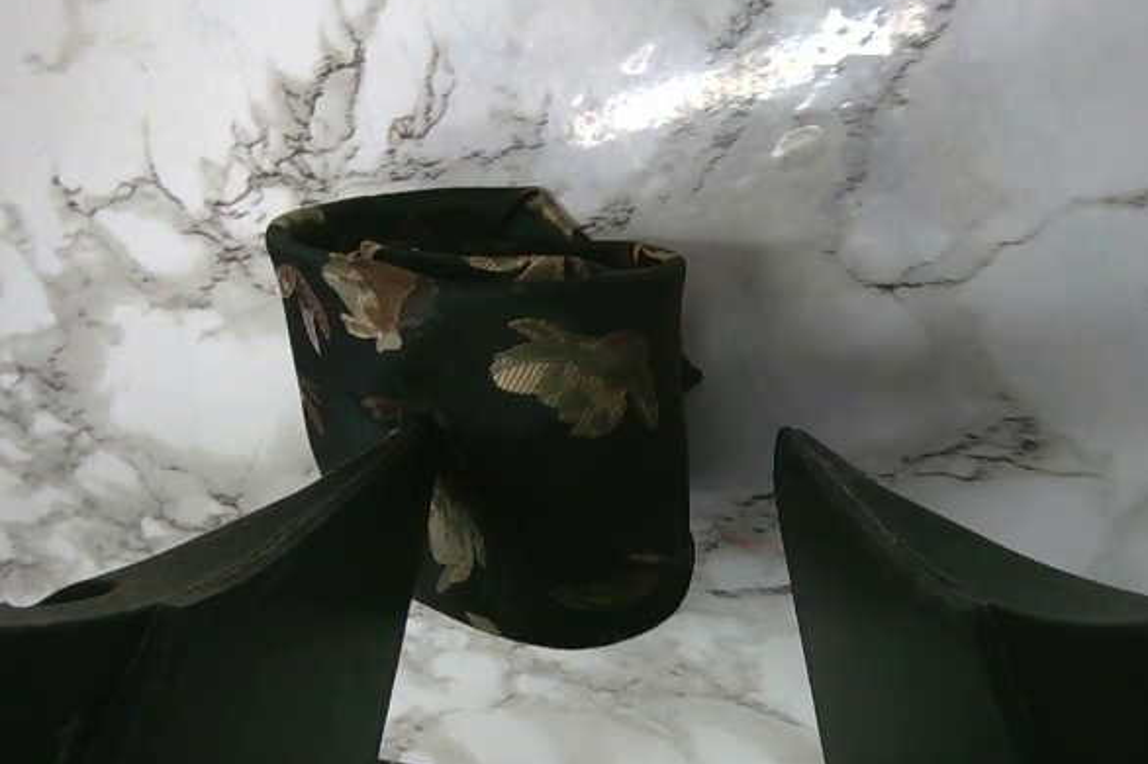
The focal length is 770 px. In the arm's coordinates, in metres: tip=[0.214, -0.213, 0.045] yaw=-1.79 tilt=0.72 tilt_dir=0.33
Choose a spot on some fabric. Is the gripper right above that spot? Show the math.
Fabric: at (463, 310)
Where the gripper would land: (599, 450)
Offset right in the image ~ -0.011 m
Offset up in the image ~ 0.032 m
Image right, in the arm's axes = (cos(yaw), sin(yaw)) = (cos(-1.79), sin(-1.79)) = (-0.217, -0.976)
Image up, in the arm's axes = (-sin(yaw), cos(yaw)) = (0.976, -0.217)
Move = offset right * image right + offset up * image up = -0.011 * (-0.217, -0.976) + 0.032 * (0.976, -0.217) = (0.034, 0.004) m
Goal = tip + move = (0.214, -0.213) + (0.034, 0.004) = (0.248, -0.209) m
Length of the move = sqrt(0.034**2 + 0.004**2) = 0.034 m
Lined up (within 0.02 m)? 0.034 >= 0.02, so no
